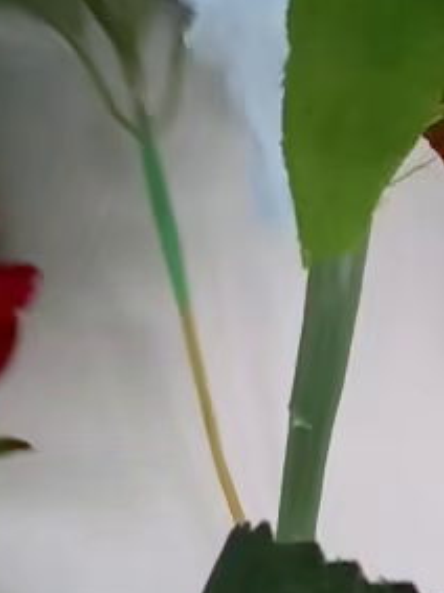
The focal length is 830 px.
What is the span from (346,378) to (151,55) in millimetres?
101

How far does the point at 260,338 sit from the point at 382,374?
34 mm

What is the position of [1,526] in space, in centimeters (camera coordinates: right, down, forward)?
(-6.0, 6.2, 23.3)

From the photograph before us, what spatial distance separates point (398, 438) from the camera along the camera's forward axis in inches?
8.78

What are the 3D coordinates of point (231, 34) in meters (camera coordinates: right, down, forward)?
(0.002, -0.070, 0.213)

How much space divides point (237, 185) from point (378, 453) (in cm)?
8.1

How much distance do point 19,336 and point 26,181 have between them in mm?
41

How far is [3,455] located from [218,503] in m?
0.06

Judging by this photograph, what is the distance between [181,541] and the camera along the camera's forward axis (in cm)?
23.0

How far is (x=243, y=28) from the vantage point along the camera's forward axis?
0.698 ft

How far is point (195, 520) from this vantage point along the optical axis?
0.23 meters

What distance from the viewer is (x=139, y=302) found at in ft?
0.73

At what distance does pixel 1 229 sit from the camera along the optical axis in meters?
0.22

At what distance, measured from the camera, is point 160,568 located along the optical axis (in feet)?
0.76

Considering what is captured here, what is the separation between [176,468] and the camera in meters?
0.23

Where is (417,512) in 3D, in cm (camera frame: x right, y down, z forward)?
(5.3, 5.8, 22.5)

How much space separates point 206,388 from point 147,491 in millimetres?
32

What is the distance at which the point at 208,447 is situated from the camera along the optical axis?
22.7 cm
